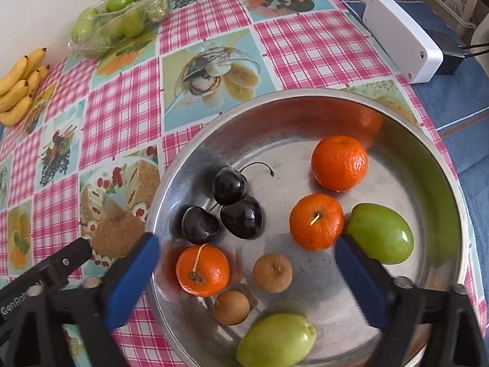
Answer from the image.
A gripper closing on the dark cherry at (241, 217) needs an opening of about 3 centimetres.
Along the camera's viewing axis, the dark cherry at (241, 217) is 15 centimetres out.
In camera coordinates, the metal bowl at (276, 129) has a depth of 18 centimetres.
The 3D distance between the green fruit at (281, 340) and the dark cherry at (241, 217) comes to 9 centimetres.
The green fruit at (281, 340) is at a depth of 11 centimetres.
